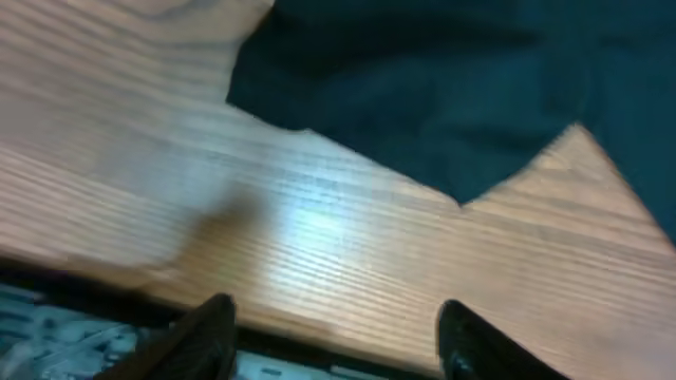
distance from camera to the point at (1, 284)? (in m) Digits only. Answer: 0.206
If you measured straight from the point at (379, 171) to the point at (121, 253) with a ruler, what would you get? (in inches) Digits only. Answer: 6.7
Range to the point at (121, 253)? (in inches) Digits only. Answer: 8.5
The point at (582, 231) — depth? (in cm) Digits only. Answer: 22.1
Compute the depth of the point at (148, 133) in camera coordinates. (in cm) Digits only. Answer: 17.7
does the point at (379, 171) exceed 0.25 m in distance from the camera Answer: Nope
